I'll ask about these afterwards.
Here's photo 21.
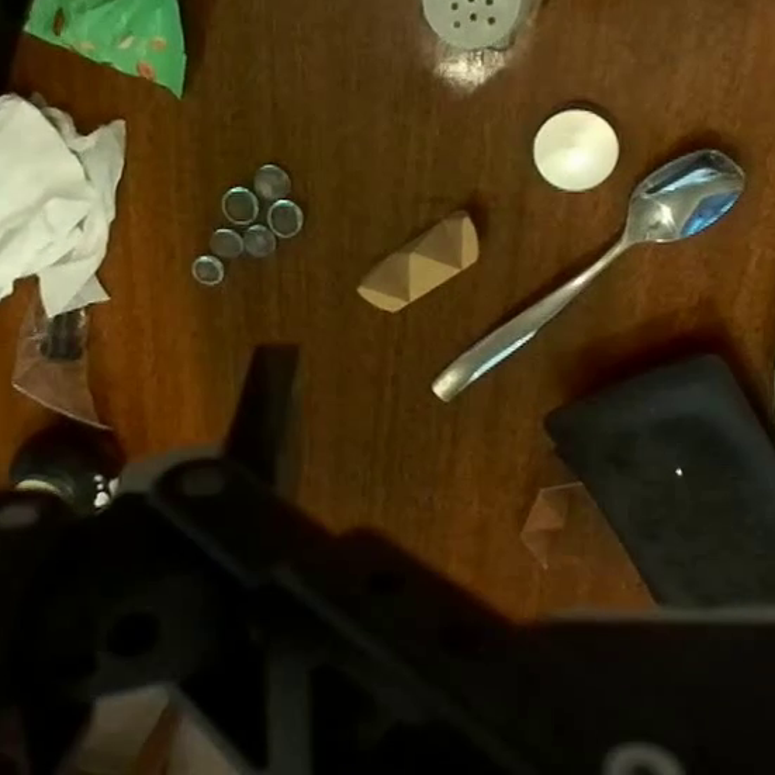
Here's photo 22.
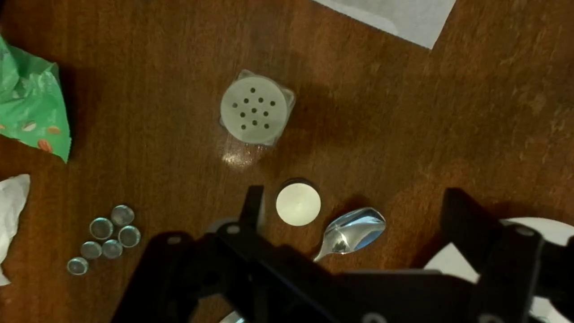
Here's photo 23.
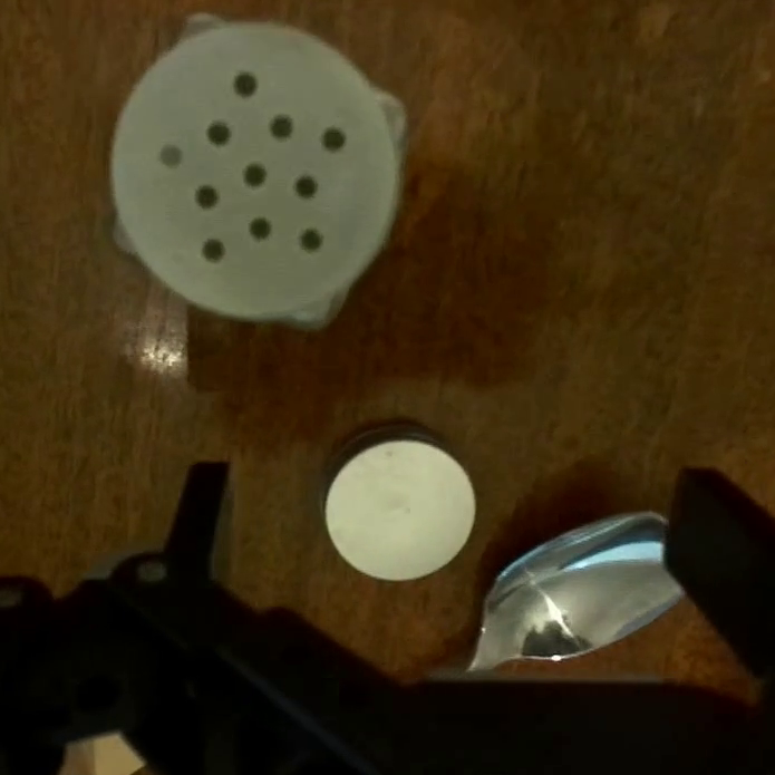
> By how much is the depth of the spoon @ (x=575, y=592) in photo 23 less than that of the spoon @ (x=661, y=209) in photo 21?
10.9 inches
